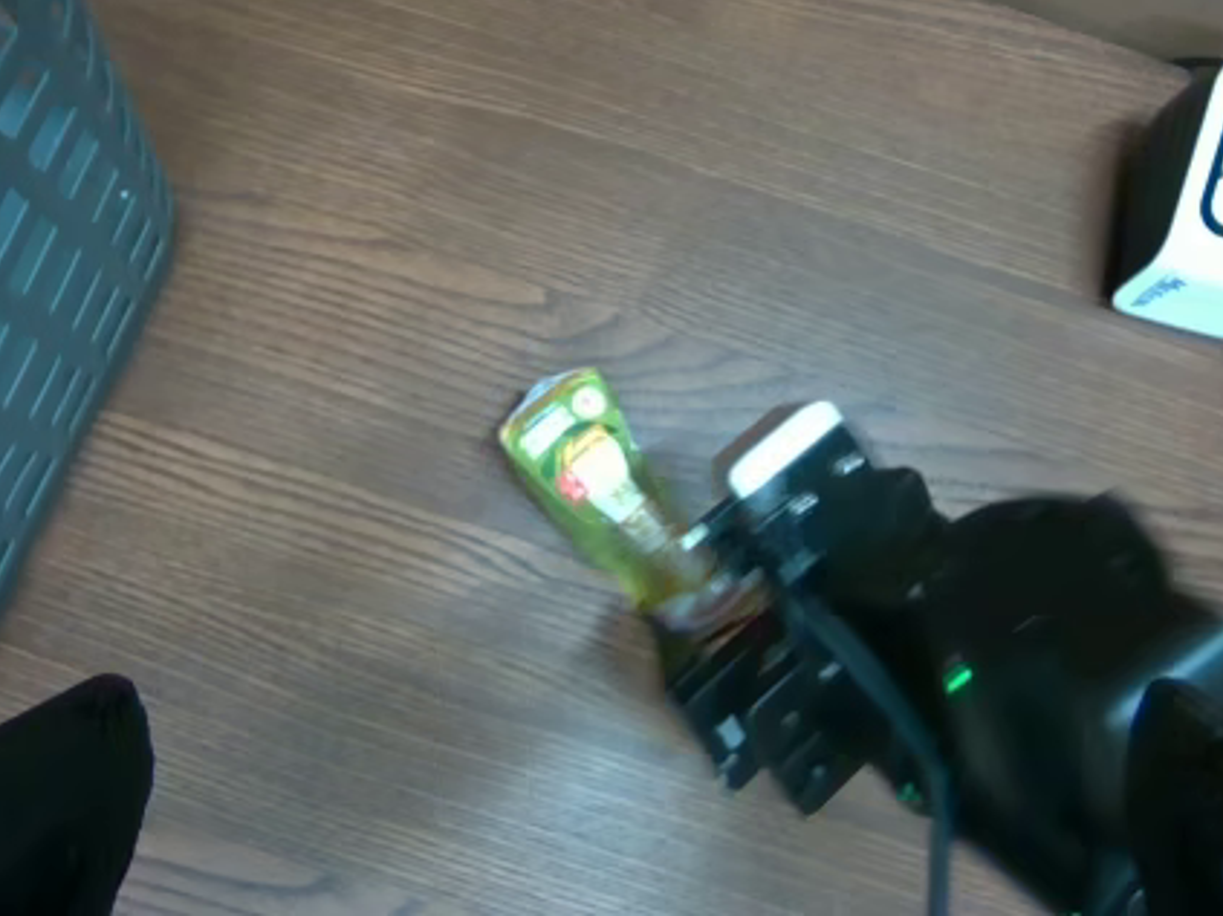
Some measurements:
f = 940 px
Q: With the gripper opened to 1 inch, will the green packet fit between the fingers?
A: No.
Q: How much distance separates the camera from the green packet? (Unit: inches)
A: 15.9
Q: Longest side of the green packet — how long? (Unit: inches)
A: 4.9
